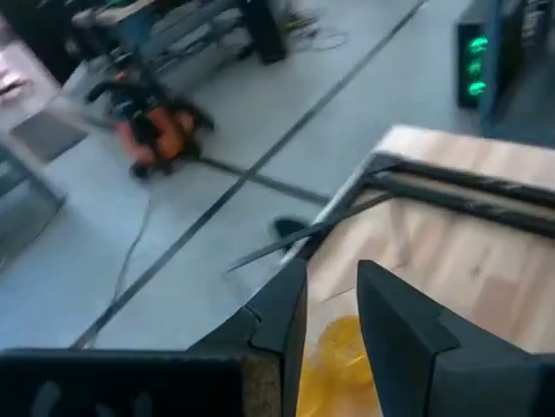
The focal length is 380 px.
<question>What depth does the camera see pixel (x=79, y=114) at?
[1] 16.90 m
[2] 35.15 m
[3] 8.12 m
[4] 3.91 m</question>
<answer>4</answer>
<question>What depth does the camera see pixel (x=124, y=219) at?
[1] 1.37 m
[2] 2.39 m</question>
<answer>2</answer>
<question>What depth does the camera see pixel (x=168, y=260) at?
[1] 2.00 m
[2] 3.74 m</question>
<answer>1</answer>
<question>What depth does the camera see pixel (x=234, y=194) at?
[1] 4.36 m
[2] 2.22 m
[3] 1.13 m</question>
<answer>2</answer>
